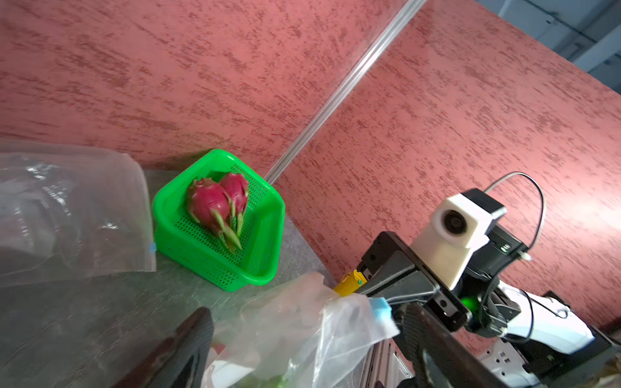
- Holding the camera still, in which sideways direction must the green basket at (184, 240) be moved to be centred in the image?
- right
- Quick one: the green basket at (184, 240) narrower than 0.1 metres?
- no
